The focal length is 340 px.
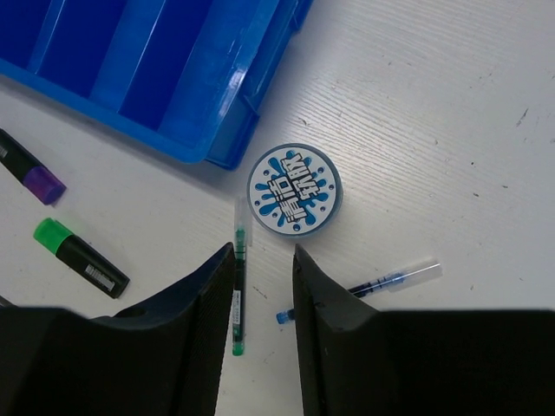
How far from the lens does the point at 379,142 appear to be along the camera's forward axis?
0.925ft

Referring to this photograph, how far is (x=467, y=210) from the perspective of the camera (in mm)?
269

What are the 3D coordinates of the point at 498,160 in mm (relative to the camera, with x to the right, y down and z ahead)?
(173, -41, 264)

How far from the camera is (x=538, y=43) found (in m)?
0.258

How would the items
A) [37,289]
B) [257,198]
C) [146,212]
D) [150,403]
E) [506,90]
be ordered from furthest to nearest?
[37,289] > [146,212] > [506,90] > [257,198] > [150,403]

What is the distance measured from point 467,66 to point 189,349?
296 mm

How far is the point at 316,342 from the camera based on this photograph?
0.074 m

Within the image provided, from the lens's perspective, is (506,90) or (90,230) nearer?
(506,90)

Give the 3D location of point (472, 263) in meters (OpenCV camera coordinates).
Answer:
(0.155, 0.040, 0.269)

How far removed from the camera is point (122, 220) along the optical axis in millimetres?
329

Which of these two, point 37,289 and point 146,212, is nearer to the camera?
point 146,212

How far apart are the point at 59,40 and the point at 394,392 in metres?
0.349

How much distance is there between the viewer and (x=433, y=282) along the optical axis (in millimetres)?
275

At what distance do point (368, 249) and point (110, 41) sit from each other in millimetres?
310

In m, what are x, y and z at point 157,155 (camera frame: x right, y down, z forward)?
(-0.114, -0.055, 0.322)

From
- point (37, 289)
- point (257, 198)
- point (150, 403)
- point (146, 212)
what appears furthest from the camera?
point (37, 289)

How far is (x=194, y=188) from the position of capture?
1.031 feet

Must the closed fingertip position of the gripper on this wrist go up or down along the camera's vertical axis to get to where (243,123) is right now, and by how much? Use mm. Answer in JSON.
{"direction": "up", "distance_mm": 91}

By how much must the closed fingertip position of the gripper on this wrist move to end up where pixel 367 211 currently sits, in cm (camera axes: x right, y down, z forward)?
(8.1, -1.8, 13.5)

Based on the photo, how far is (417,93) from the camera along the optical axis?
27.6cm

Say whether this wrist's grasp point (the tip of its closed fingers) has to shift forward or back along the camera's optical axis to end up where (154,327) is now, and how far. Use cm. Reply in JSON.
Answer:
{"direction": "back", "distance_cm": 9.1}

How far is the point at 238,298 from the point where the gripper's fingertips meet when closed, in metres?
0.162

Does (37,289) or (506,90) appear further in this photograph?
(37,289)

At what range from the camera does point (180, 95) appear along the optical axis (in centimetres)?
31.1

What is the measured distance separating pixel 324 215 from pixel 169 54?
19.3 centimetres

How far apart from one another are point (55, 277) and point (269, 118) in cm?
27.0

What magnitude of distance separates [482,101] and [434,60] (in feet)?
0.165
